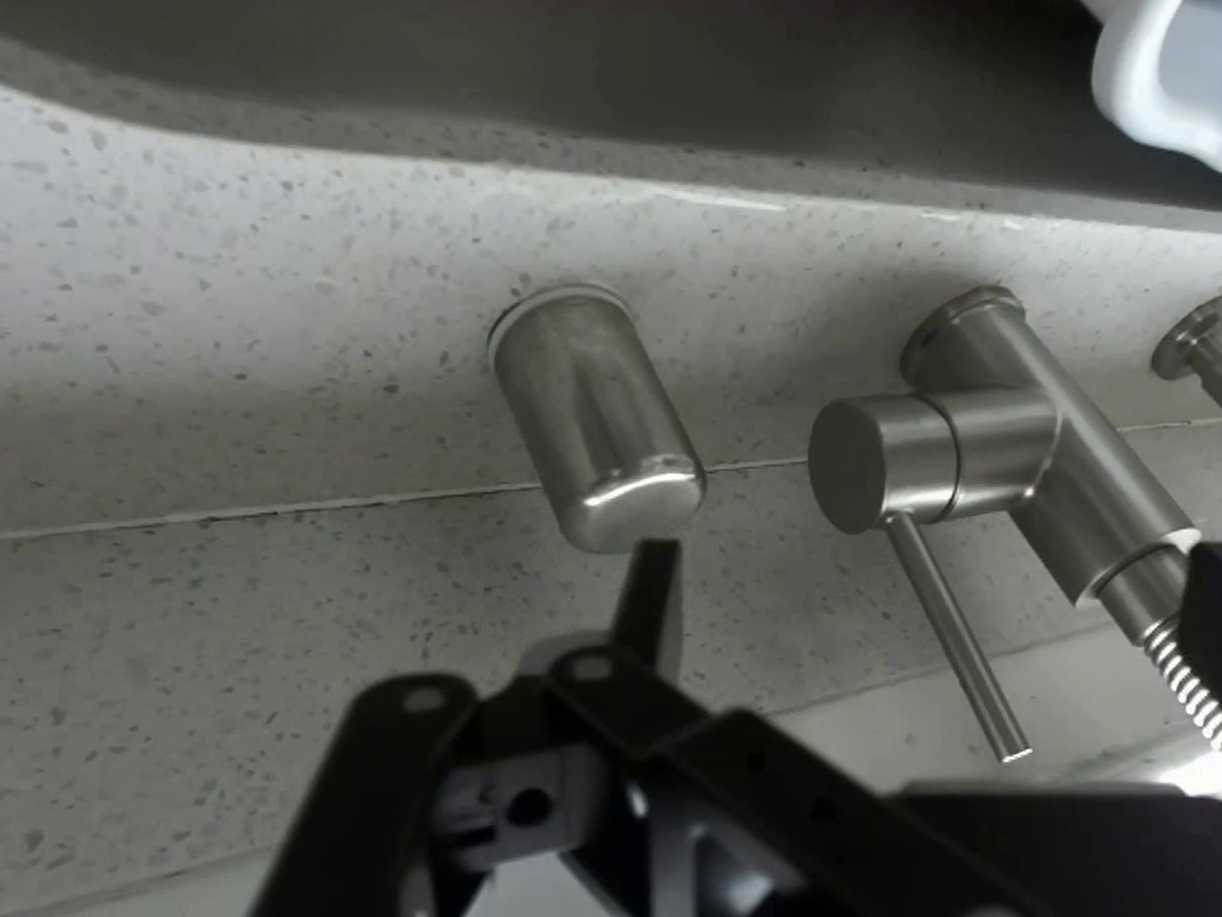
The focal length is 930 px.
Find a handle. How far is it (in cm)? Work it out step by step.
Location: (968, 664)
Edge pixels: (895, 514), (1016, 758)
Size in the image = √((1016 - 895)² + (758 - 514)²) = 272 px
Real size ≈ 7.9 cm
Distance from the camera = focal length × real size / size in the image = 930 × 7.9 / 272 = 27.0 cm
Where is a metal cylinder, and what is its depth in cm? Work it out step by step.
Location: (600, 428)
Edge pixels: (527, 447), (662, 387)
Size in the image = √((662 - 527)² + (447 - 387)²) = 148 px
Real size ≈ 4.0 cm
Distance from the camera = focal length × real size / size in the image = 930 × 4.0 / 148 = 25.1 cm
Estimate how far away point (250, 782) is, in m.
0.232
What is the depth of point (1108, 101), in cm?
37.1
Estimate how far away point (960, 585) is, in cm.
37.5
